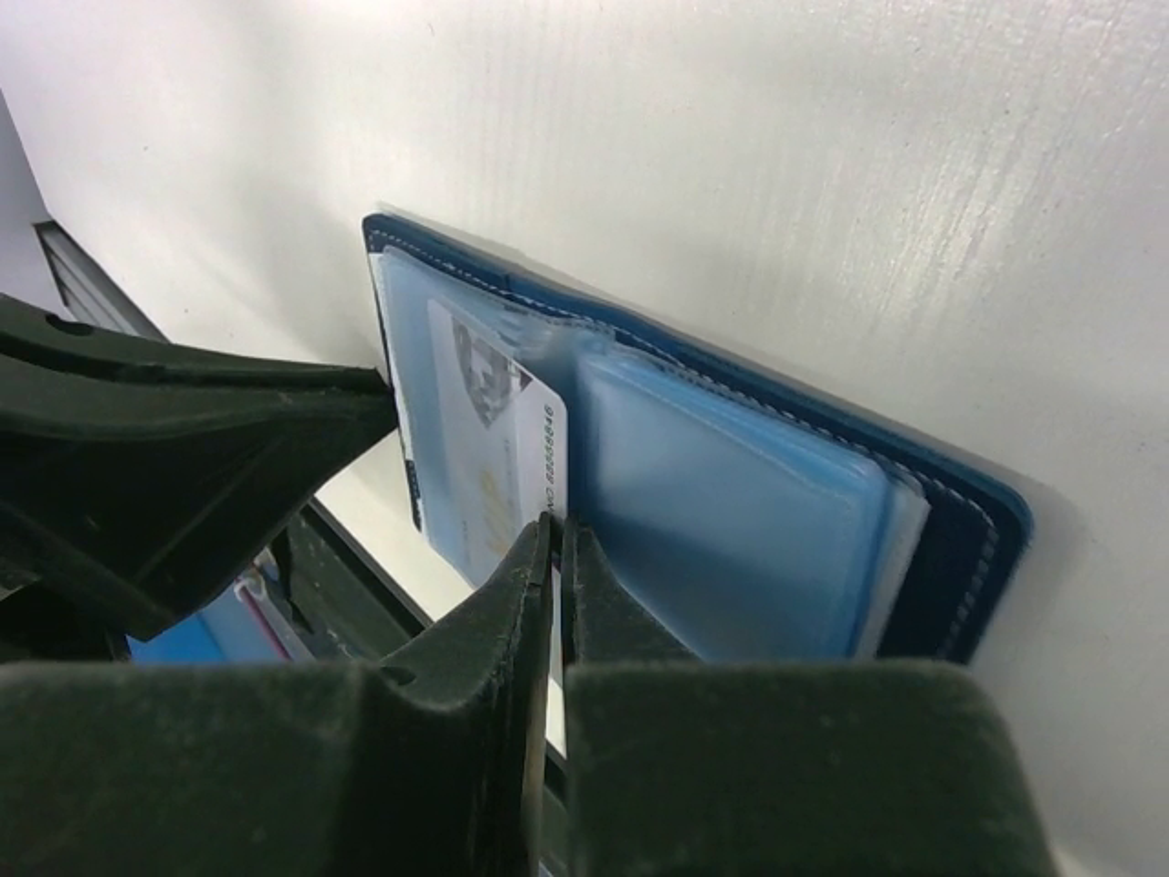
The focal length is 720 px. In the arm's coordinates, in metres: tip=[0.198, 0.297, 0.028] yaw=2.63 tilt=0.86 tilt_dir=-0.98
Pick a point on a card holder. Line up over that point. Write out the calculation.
Card holder: at (777, 525)
Going straight down, the gripper lands at: (612, 506)
Gap right in the image ≈ 0.046 m
Gap up in the image ≈ 0.025 m (measured parallel to the ground, though from here the point appears below the landing spot)
Image right, in the arm's axes = (cos(yaw), sin(yaw)) = (cos(2.63), sin(2.63)) = (-0.872, 0.490)
Image up, in the arm's axes = (-sin(yaw), cos(yaw)) = (-0.490, -0.872)
Move = gap right × image right + gap up × image up = 0.046 × (-0.872, 0.490) + 0.025 × (-0.490, -0.872) = (-0.052, 0.001) m
Goal = tip + move = (0.198, 0.297) + (-0.052, 0.001) = (0.146, 0.298) m
Length of the move = √((-0.052)² + 0.001²) = 0.052 m
Lined up before the move (within 0.02 m)? 0.052 ≥ 0.02, so no
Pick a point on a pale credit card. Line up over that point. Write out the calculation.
Pale credit card: at (505, 424)
Going straight down, the gripper lands at: (612, 506)
Gap right in the image ≈ -0.017 m
Gap up in the image ≈ 0.019 m
Image right, in the arm's axes = (cos(yaw), sin(yaw)) = (cos(2.63), sin(2.63)) = (-0.872, 0.490)
Image up, in the arm's axes = (-sin(yaw), cos(yaw)) = (-0.490, -0.872)
Move = gap right × image right + gap up × image up = -0.017 × (-0.872, 0.490) + 0.019 × (-0.490, -0.872) = (0.006, -0.025) m
Goal = tip + move = (0.198, 0.297) + (0.006, -0.025) = (0.204, 0.272) m
Length of the move = √(0.006² + (-0.025)²) = 0.026 m
Lined up before the move (within 0.02 m)? 0.026 ≥ 0.02, so no
